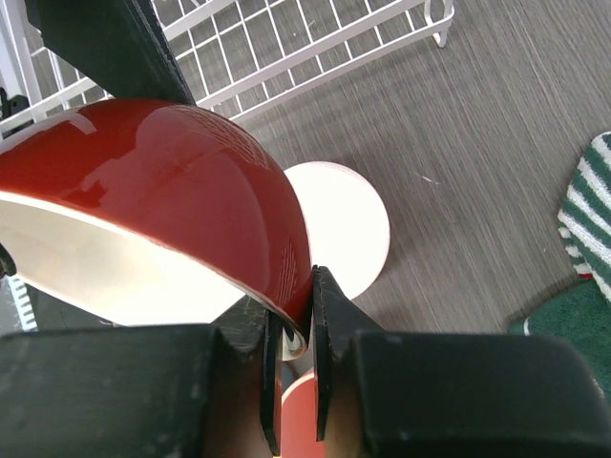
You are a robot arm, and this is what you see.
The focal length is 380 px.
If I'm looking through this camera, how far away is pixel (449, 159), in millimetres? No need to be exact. 327
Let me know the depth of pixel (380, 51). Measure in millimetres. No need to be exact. 297
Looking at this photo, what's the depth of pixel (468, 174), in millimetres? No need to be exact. 323
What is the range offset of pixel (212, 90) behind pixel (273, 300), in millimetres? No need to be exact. 295
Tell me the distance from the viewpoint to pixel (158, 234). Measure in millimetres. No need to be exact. 78
